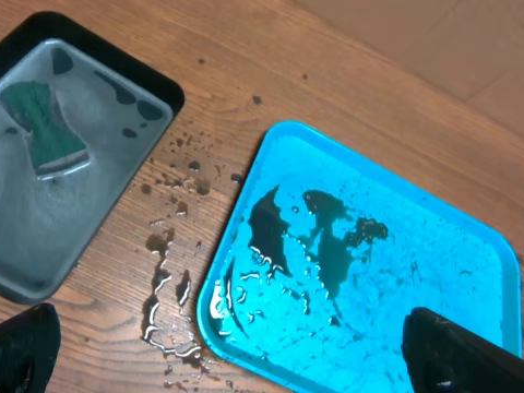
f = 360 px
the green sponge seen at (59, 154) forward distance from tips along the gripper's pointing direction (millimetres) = 252
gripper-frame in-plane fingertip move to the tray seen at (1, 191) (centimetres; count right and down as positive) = [-21.7, 7.0]
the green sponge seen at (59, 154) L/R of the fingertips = left
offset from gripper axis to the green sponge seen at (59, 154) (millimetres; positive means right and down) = [-165, 40]
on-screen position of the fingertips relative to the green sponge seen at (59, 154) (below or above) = below
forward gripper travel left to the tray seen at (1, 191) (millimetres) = 231
